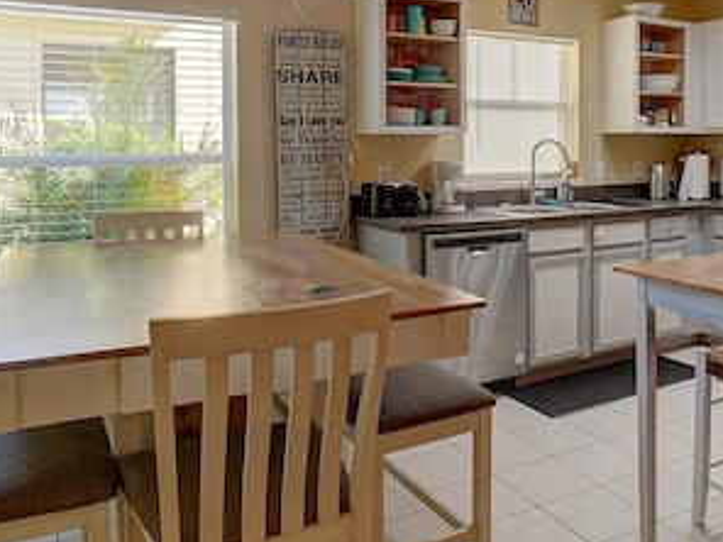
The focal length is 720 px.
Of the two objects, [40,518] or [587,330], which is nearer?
[40,518]

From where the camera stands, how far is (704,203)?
410 centimetres

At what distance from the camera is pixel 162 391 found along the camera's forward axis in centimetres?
129

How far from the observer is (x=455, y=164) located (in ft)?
12.8

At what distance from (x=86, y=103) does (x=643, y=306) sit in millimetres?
2582

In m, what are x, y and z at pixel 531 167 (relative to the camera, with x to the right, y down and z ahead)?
(1.08, -0.66, 4.35)

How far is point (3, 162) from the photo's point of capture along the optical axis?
3.27 m

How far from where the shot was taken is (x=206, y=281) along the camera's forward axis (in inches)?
82.6

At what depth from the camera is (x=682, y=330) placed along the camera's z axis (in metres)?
4.15

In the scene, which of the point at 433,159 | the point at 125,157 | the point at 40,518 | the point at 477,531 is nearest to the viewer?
the point at 40,518

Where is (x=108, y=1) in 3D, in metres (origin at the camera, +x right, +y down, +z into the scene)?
(-1.12, -1.22, 3.25)

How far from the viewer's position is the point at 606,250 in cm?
385

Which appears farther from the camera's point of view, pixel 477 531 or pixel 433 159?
pixel 433 159

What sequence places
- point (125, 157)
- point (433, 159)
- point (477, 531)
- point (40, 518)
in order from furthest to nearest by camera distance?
point (433, 159) → point (125, 157) → point (477, 531) → point (40, 518)

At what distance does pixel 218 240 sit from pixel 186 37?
1.15 meters

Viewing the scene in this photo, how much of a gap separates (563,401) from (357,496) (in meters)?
2.25

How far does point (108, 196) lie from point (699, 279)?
262cm

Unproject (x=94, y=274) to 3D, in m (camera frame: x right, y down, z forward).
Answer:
(-0.78, -0.01, 2.28)

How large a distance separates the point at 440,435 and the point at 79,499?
83cm

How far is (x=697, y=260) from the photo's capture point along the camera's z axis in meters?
2.25

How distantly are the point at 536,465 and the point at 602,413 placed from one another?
65 centimetres

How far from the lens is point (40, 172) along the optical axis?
3.34m

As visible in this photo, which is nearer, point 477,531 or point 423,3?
point 477,531
